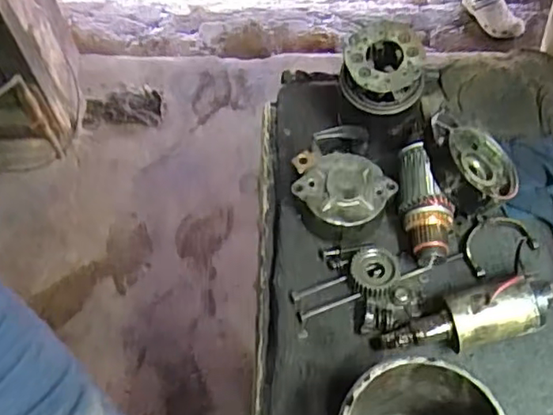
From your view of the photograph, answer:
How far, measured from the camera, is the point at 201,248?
4.945 feet

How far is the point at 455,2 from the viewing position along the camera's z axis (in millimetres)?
2279

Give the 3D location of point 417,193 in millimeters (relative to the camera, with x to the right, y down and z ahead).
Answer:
(128, -13, 541)

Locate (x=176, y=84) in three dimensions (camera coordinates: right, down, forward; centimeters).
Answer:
(-28.9, -36.2, 181.6)

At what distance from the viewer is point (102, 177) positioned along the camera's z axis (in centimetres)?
165.7

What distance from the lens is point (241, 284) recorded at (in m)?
1.459

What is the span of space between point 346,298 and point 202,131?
1.242 m

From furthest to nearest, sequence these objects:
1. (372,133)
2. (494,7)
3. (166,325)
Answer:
(494,7)
(166,325)
(372,133)

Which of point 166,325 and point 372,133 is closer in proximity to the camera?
point 372,133

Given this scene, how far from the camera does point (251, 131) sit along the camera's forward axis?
1.703m

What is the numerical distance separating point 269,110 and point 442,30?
1734 mm

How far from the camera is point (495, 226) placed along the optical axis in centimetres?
56.4

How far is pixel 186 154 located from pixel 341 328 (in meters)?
1.210

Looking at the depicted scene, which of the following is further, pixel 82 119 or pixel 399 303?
pixel 82 119

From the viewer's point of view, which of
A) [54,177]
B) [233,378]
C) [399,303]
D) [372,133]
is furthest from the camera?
[54,177]

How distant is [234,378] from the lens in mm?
1304

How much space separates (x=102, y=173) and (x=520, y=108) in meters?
1.259

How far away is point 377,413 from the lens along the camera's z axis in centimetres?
47.6

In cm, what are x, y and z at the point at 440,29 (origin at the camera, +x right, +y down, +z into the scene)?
(60.6, -65.5, 220.4)

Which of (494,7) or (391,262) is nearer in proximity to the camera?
(391,262)

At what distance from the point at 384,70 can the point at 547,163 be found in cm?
18.4

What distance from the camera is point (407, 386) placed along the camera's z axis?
17.01 inches

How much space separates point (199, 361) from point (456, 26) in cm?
158.2
